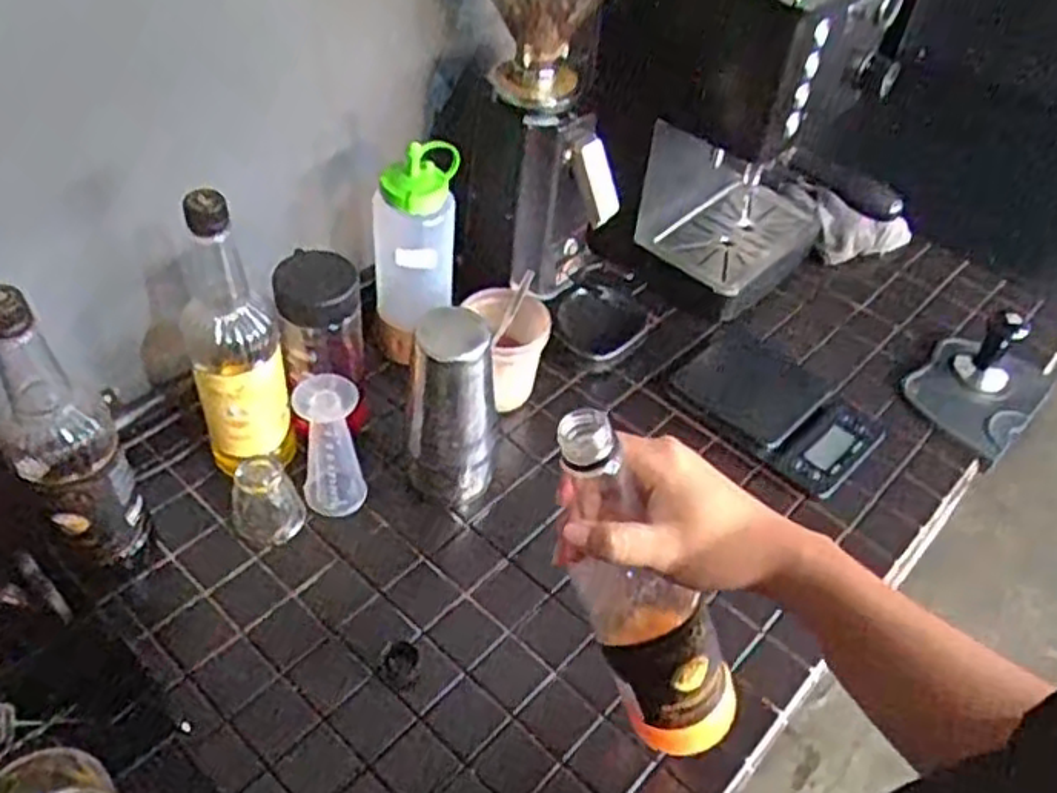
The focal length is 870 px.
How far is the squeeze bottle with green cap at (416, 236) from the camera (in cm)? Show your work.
Opposite edges: (419, 142), (406, 333)
Physical span ≈ 18.5 cm
Span in the image = √((419 − 406)² + (333 − 142)²) = 191 px
Depth = focal length × physical span / span in the image = 870 × 18.5 / 191 = 84.3 cm
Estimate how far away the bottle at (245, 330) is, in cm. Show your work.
Opposite edges: (194, 189), (259, 456)
Physical span ≈ 22.6 cm
Span in the image = √((259 − 194)² + (456 − 189)²) = 275 px
Depth = focal length × physical span / span in the image = 870 × 22.6 / 275 = 71.5 cm
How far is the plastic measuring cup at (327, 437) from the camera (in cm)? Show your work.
Opposite edges: (322, 373), (335, 518)
Physical span ≈ 12.4 cm
Span in the image = √((335 − 322)² + (518 − 373)²) = 146 px
Depth = focal length × physical span / span in the image = 870 × 12.4 / 146 = 73.9 cm
